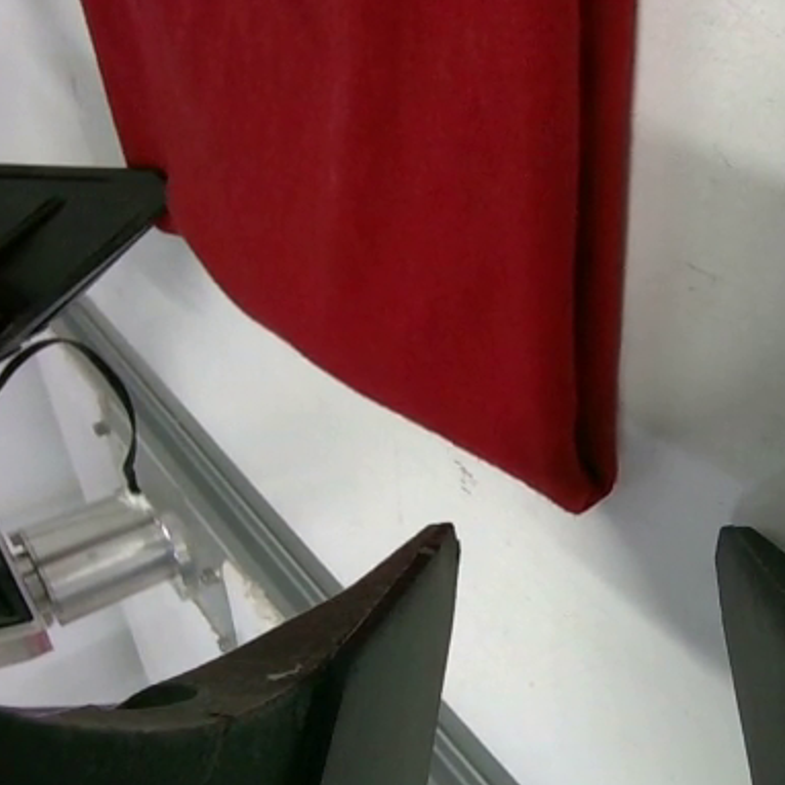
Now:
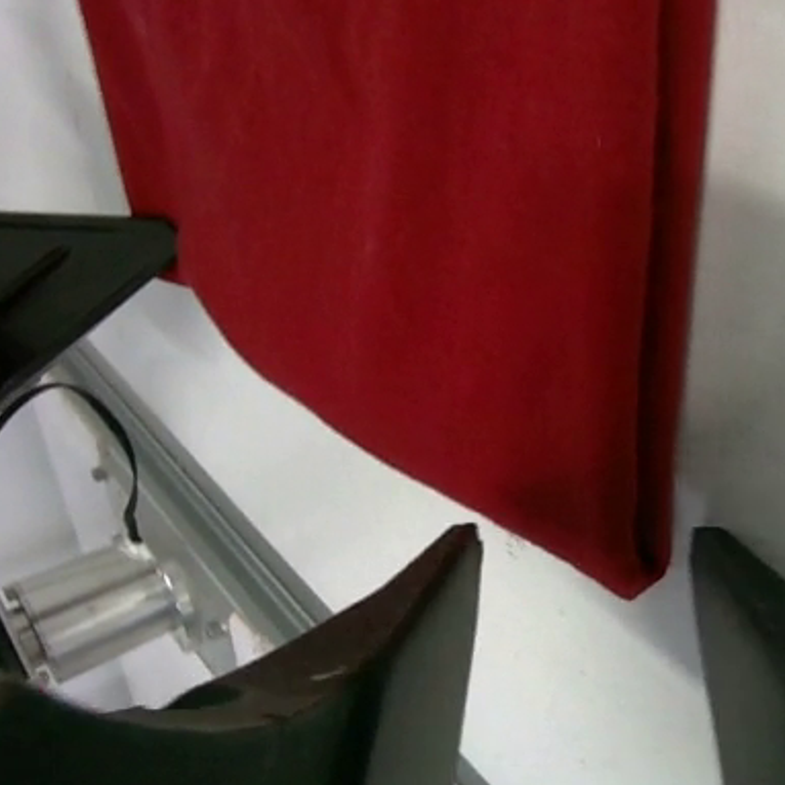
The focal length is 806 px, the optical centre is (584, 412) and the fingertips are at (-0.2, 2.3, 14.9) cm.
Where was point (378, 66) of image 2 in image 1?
[337, 5]
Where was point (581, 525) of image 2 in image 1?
[528, 441]
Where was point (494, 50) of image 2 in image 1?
out of view
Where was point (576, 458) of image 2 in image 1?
[520, 373]
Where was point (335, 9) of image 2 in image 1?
out of view
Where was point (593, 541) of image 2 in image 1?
[540, 455]
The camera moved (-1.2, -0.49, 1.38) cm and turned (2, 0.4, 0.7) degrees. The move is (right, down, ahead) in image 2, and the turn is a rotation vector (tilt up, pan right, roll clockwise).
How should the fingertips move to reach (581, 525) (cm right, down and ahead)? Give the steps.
Match in image 1: (528, 441)
Lens distortion: small
With the camera's turn undone = (528, 441) rotated by (-2, -0.4, -0.7) degrees = (523, 470)
Parallax in x = 523 - 581 = -58 px
Pixels from centre = 523 - 584 = -61 px
Depth = (focal length * move right - pixels from centre * move ahead) / parallax = (806 * (-1.2) - (-61) * 1.38) / (-58) = (-967.2 - (-84.18)) / (-58) = -883.02 / (-58) = 15.2 cm
Right of the camera = (x - centre x) * depth / focal length = (581 - 584) * 15.2 / 806 = -0.1 cm
Down from the camera = (y - centre y) * depth / focal length = (525 - 412) * 15.2 / 806 = 2.1 cm
From the fingertips = (right, down, depth) - fingertips = (-0.1, 2.1, 15.2) - (-0.2, 2.3, 14.9) = (0.1, -0.2, 0.3) cm
Between the fingers? yes
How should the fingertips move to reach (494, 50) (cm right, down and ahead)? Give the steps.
Match in image 1: out of view, so can't triangulate
Depth ≈ 13.3 cm
Right of the camera = (x - centre x) * depth / focal length = (494 - 584) * 13.3 / 806 = -1.5 cm
Down from the camera = (y - centre y) * depth / focal length = (50 - 412) * 13.3 / 806 = -6.0 cm
From the fingertips = (right, down, depth) - fingertips = (-1.5, -6.0, 13.3) - (-0.2, 2.3, 14.9) = (-1.3, -8.3, -1.6) cm
Between the fingers? no
